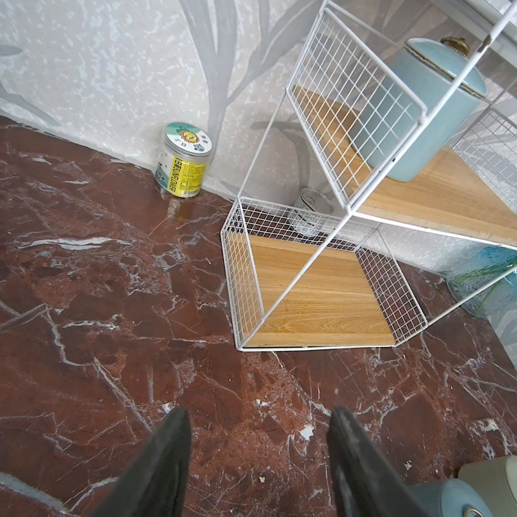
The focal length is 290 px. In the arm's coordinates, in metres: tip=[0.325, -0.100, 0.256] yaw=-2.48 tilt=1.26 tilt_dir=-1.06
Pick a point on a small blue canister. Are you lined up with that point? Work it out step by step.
Small blue canister: at (428, 63)
Going straight down, the gripper lands at: (142, 503)
Error right in the picture ≈ 0.102 m
Error up in the picture ≈ 0.222 m
Picture right, in the arm's axes = (cos(yaw), sin(yaw)) = (cos(-2.48), sin(-2.48)) = (-0.789, -0.614)
Picture up, in the arm's axes = (-sin(yaw), cos(yaw)) = (0.614, -0.789)
Move = error right × picture right + error up × picture up = 0.102 × (-0.789, -0.614) + 0.222 × (0.614, -0.789) = (0.056, -0.238) m
Target = tip + move = (0.325, -0.100) + (0.056, -0.238) = (0.381, -0.338) m
Length of the move = √(0.056² + (-0.238)²) = 0.244 m
Lined up (within 0.02 m)? 0.244 ≥ 0.02, so no
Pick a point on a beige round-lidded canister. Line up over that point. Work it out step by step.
Beige round-lidded canister: at (506, 480)
Going straight down, the gripper lands at: (142, 503)
Error right in the picture ≈ 0.413 m
Error up in the picture ≈ 0.028 m
Picture right, in the arm's axes = (cos(yaw), sin(yaw)) = (cos(-2.48), sin(-2.48)) = (-0.789, -0.614)
Picture up, in the arm's axes = (-sin(yaw), cos(yaw)) = (0.614, -0.789)
Move = error right × picture right + error up × picture up = 0.413 × (-0.789, -0.614) + 0.028 × (0.614, -0.789) = (-0.309, -0.276) m
Target = tip + move = (0.325, -0.100) + (-0.309, -0.276) = (0.016, -0.376) m
Length of the move = √((-0.309)² + (-0.276)²) = 0.414 m
Already lined up (within 0.02 m)? 0.414 ≥ 0.02, so no
